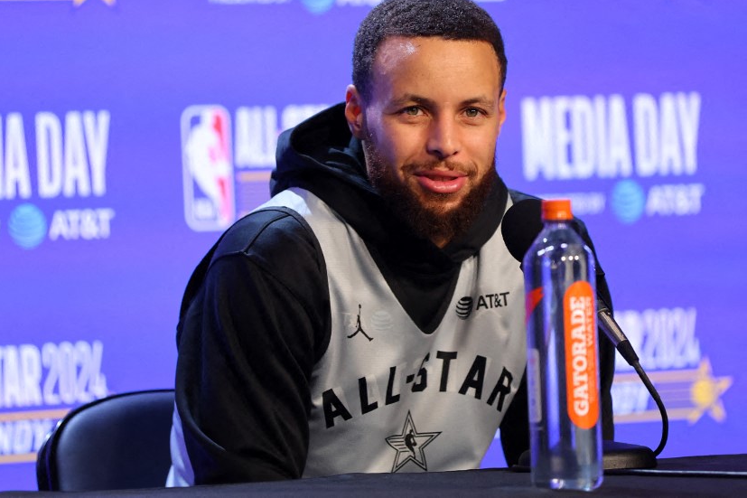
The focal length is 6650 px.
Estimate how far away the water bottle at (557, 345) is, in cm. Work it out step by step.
Edges: (557, 199), (568, 490)
True size across the line of sight ≈ 28.1 cm
Size in pixels = √((568 − 557)² + (490 − 199)²) = 291 px
Distance from the camera = focal length × true size ÷ size in pixels = 6650 × 28.1 ÷ 291 = 642.1 cm
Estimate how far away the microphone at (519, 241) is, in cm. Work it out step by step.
Edges: (522, 198), (631, 365)
True size across the line of sight ≈ 19.8 cm
Size in pixels = √((631 − 522)² + (365 − 198)²) = 199 px
Distance from the camera = focal length × true size ÷ size in pixels = 6650 × 19.8 ÷ 199 = 661.7 cm
